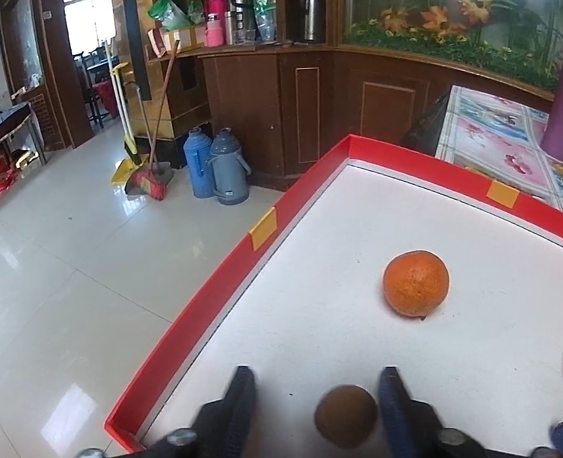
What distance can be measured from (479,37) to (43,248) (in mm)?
2466

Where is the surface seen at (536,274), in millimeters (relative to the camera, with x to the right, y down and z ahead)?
(177, 24, 178)

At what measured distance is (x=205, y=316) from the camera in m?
0.146

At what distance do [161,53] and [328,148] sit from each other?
108.1 centimetres

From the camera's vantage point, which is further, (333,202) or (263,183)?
(263,183)

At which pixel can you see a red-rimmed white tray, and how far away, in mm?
[193,312], 137 mm

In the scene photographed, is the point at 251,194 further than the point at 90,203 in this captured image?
No

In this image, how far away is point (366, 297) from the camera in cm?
16.7

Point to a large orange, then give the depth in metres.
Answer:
(417, 282), 0.138 metres

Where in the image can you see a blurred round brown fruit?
[347, 415]

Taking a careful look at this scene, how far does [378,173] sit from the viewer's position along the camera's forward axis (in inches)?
10.57

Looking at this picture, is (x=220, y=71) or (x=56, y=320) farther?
(x=220, y=71)

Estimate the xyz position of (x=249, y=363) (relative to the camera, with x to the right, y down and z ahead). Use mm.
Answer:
(-16, 61, 141)

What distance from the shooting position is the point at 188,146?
62.50 inches

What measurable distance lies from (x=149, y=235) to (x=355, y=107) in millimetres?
1148

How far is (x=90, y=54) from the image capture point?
2.961 meters

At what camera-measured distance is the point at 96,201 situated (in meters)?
1.920

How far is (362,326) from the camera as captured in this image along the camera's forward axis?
0.502 feet

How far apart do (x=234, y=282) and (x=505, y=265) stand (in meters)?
0.177

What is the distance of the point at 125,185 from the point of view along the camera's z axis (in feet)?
6.208
